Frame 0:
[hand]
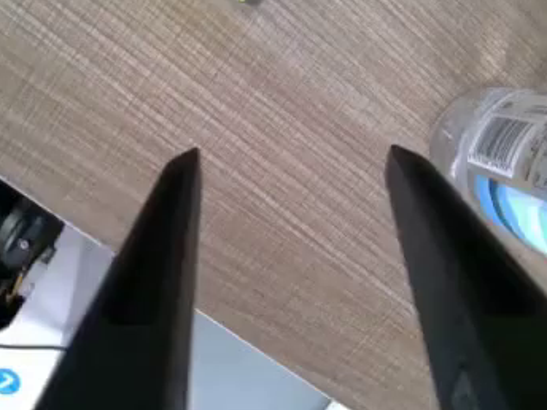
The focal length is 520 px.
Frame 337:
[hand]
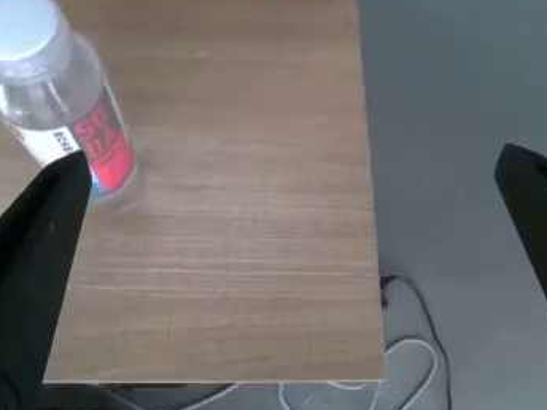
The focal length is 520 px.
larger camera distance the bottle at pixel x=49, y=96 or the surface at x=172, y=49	The surface at x=172, y=49.
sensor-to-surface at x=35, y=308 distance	3.4 inches.
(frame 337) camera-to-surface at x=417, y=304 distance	45.2 inches.
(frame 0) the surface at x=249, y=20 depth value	8.9 inches.
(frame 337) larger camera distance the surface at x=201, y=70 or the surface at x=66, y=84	The surface at x=201, y=70.
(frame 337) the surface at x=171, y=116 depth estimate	16.4 inches.
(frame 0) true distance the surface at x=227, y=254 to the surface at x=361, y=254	2.6 inches.
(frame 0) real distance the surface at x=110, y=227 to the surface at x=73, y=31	3.5 inches.
